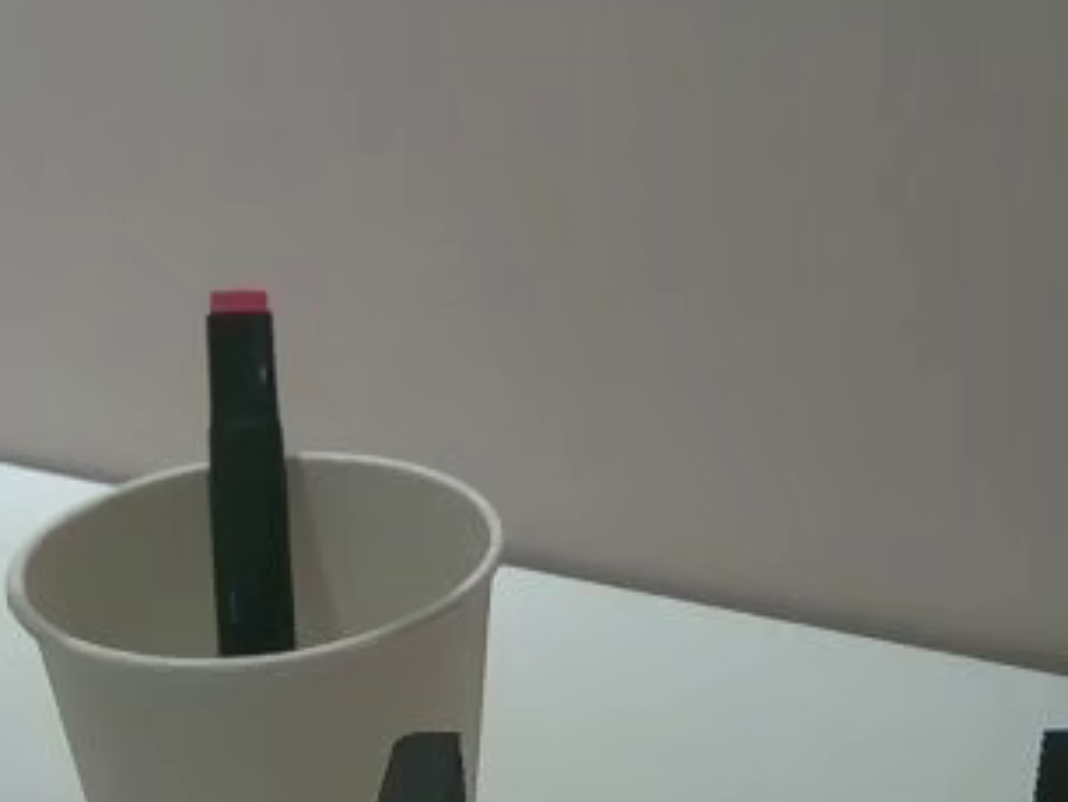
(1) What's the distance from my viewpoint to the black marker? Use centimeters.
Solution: 27.6 centimetres
